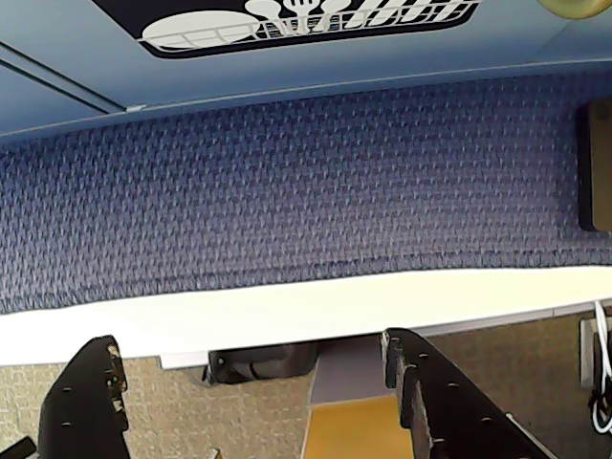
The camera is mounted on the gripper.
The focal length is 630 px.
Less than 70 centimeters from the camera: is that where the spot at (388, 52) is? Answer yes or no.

yes

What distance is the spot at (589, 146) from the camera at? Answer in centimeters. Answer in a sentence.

From the lens, the spot at (589, 146) is about 32.2 centimeters away.

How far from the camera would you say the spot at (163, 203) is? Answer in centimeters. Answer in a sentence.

The spot at (163, 203) sits 35.0 centimeters from the camera.

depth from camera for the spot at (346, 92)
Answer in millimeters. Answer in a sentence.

Looking through the camera, the spot at (346, 92) is about 341 millimeters away.

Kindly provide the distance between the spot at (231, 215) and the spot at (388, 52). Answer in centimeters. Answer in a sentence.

The distance from the spot at (231, 215) to the spot at (388, 52) is 12.6 centimeters.

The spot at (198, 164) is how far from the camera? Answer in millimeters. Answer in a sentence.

The distance between the lens and the spot at (198, 164) is 347 millimeters.

